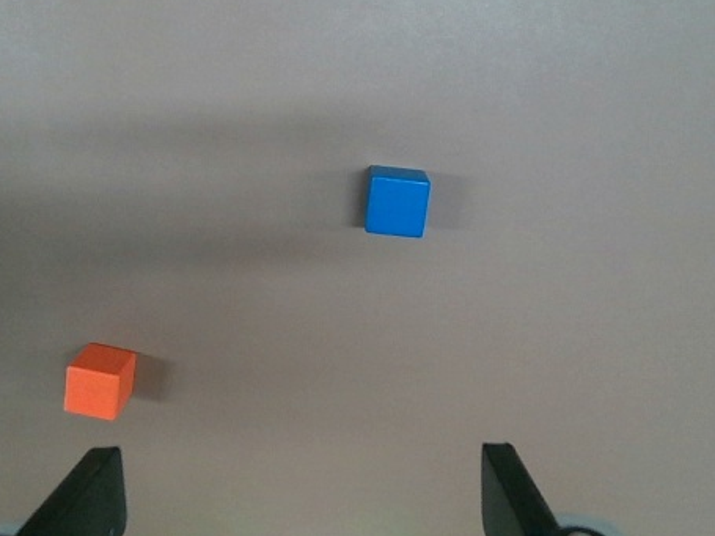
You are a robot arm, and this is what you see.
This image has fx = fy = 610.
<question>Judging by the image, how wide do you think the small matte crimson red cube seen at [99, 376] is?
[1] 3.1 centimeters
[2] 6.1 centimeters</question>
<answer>2</answer>
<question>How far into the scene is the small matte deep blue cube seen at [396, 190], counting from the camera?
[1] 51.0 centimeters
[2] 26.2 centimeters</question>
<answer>1</answer>
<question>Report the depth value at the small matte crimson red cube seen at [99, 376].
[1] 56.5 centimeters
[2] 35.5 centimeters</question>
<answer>1</answer>
